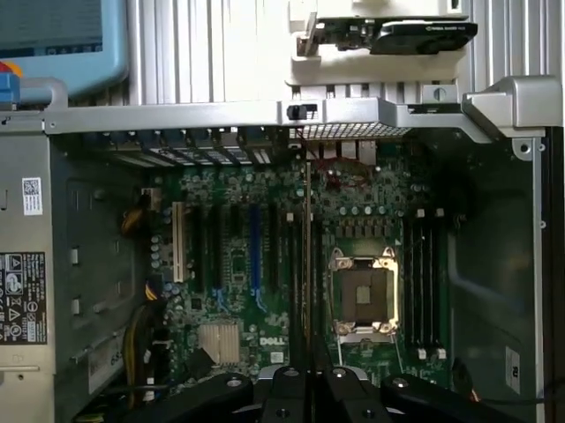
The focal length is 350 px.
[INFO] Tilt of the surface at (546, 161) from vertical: 82°
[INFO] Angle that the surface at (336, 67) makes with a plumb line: 71°
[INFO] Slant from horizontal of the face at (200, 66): 0°
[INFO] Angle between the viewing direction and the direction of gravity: 1°
